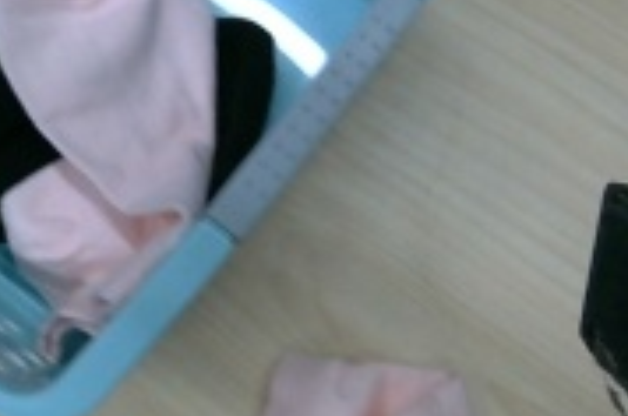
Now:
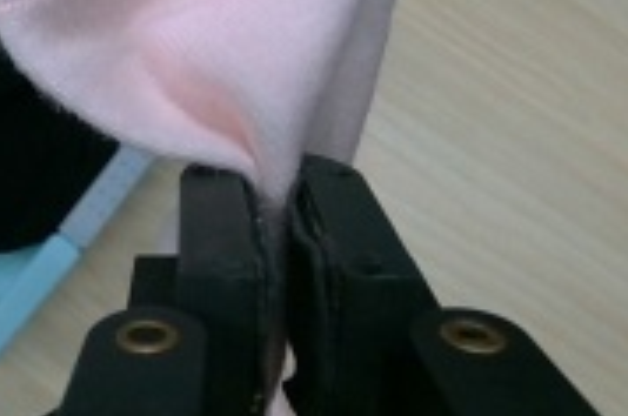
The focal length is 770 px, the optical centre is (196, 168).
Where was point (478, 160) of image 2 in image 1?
out of view
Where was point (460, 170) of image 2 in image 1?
out of view
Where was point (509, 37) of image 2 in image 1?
out of view
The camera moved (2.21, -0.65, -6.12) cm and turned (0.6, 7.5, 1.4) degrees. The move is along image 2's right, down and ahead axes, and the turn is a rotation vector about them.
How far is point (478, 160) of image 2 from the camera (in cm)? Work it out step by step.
Same point in image 1: out of view, so can't triangulate
Estimated depth ≈ 35.0 cm
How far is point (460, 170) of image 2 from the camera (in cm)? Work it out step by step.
Same point in image 1: out of view, so can't triangulate
Estimated depth ≈ 34.9 cm
